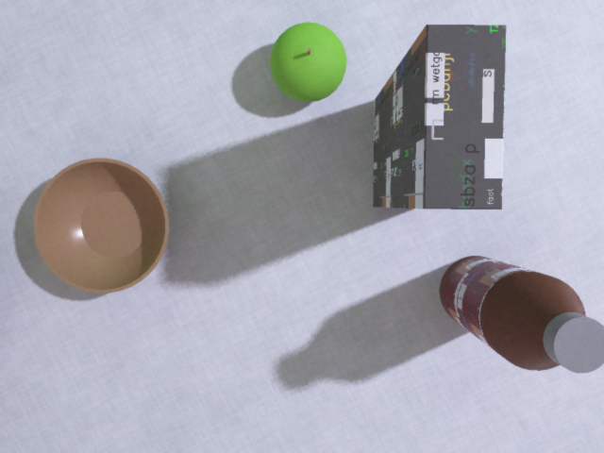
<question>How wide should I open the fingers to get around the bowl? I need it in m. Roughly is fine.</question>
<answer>~0.11 m</answer>
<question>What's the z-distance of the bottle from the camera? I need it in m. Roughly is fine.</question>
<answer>~0.33 m</answer>
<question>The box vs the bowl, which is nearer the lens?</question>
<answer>the box</answer>
